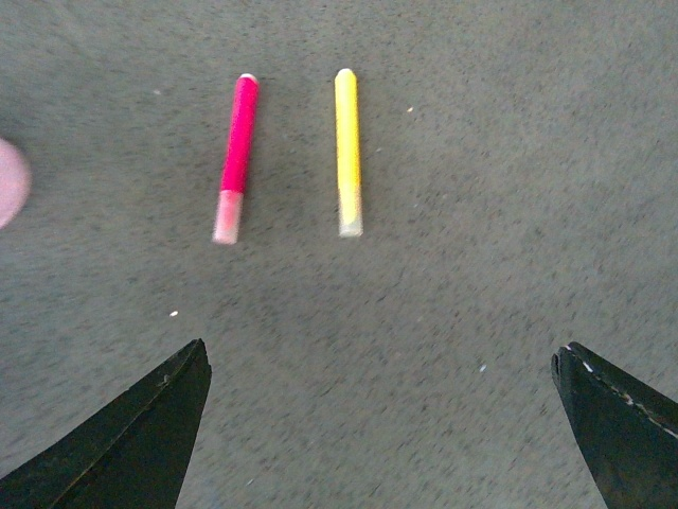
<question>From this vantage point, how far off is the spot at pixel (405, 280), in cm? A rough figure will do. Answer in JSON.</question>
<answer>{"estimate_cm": 29}</answer>
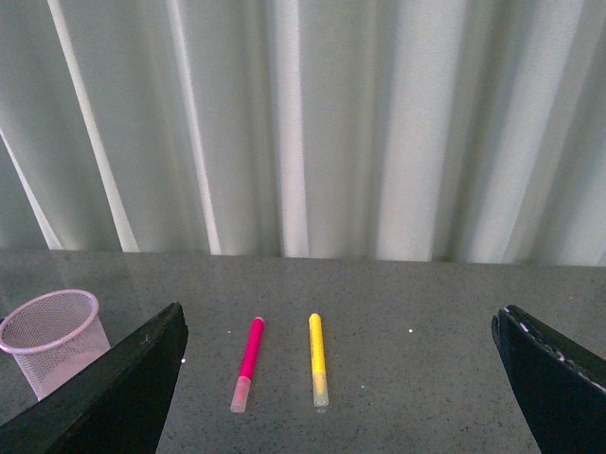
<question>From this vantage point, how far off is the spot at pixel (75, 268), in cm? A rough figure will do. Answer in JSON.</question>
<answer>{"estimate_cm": 64}</answer>
